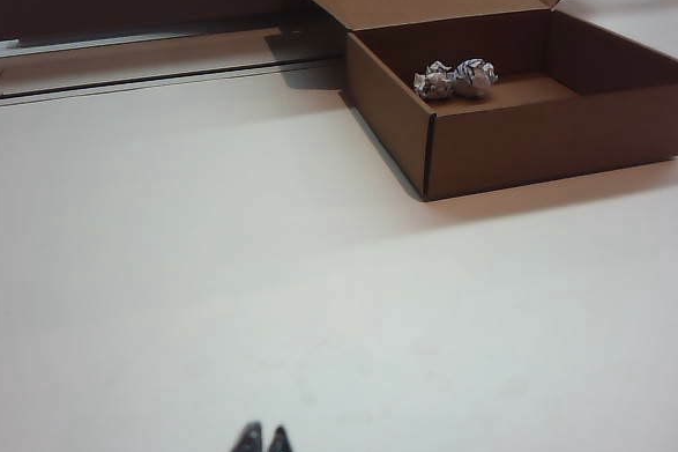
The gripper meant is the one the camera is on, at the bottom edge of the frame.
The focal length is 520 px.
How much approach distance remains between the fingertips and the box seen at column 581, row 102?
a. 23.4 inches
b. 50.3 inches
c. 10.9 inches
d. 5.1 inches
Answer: c
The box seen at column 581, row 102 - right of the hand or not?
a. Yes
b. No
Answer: a
